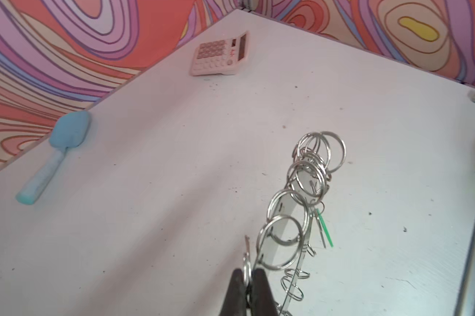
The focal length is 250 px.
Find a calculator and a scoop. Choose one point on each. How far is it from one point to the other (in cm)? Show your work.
Calculator: pixel (219, 57), depth ≈ 60.0 cm
Scoop: pixel (70, 129), depth ≈ 49.9 cm
Offset across the image ≈ 33.8 cm
Depth offset = 60.0 − 49.9 = 10.1 cm
Total distance = √(offset across the image² + depth offset²) = √(33.8² + 10.1²) = 35.3 cm
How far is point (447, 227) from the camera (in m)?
0.356
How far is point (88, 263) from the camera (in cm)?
35.6
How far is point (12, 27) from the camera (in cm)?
43.3
